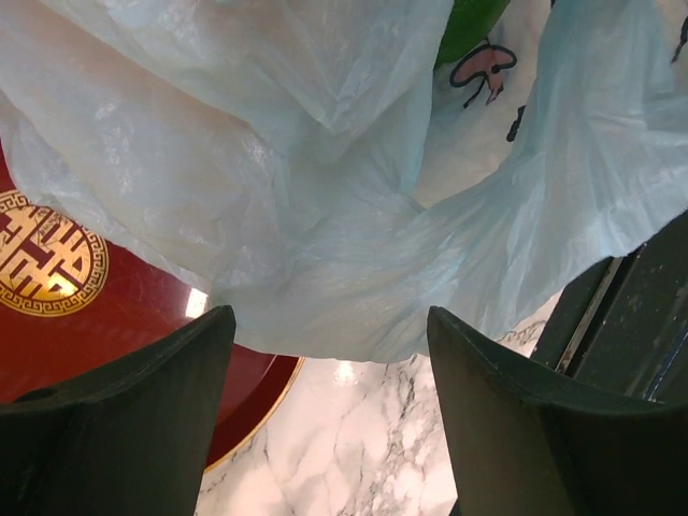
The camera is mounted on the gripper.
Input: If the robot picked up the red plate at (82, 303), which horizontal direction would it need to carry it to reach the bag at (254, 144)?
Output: right
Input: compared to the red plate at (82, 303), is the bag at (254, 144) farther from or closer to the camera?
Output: closer
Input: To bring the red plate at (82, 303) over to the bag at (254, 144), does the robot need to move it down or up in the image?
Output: up
